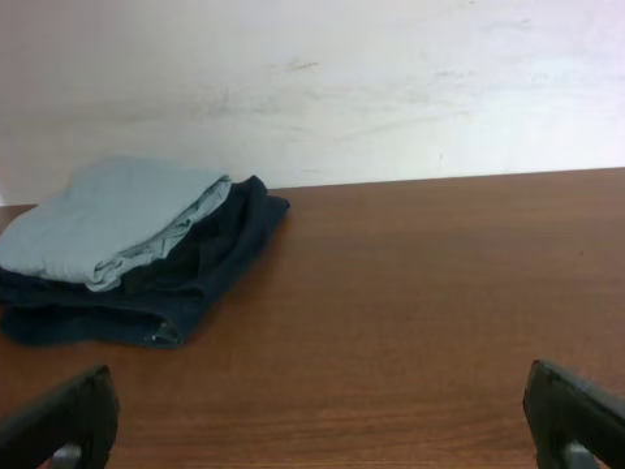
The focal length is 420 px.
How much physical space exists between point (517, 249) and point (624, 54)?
1.019 ft

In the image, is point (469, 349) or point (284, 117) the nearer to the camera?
point (469, 349)

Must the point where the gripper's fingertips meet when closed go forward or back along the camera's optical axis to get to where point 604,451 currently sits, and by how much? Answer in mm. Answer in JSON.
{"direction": "back", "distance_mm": 27}

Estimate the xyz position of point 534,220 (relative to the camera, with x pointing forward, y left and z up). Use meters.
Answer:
(0.482, -0.258, 0.016)

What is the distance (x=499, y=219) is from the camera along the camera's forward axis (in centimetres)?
49.3

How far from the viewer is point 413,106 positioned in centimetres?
56.6

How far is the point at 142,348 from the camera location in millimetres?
362

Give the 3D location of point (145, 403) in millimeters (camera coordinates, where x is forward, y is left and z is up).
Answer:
(312, 123, -124)

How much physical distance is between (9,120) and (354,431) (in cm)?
63.6

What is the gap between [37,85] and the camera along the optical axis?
58.0 centimetres

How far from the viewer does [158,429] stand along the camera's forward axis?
0.291 m

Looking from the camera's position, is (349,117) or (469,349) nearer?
(469,349)

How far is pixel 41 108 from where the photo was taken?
1.957 feet

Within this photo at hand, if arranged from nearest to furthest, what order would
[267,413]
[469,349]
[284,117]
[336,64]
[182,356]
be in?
[267,413], [469,349], [182,356], [336,64], [284,117]

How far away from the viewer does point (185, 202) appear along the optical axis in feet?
1.470

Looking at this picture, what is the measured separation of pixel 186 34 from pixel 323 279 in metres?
0.361

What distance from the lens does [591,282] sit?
37.8 centimetres

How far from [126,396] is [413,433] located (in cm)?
21.0

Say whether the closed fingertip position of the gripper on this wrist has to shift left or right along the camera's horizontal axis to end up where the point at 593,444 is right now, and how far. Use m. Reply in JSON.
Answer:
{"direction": "right", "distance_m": 0.047}

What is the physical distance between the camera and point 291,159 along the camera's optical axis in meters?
0.613

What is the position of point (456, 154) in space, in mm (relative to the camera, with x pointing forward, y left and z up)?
(595, -205, 114)

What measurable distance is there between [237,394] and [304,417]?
0.179 ft

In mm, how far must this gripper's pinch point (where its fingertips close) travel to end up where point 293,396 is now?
225

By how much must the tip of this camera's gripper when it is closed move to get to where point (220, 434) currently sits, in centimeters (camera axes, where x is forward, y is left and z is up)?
(18.7, 6.3, -10.0)

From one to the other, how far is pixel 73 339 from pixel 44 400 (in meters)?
0.349

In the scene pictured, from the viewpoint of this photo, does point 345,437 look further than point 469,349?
No

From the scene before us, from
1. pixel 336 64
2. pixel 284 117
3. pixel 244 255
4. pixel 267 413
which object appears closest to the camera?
pixel 267 413
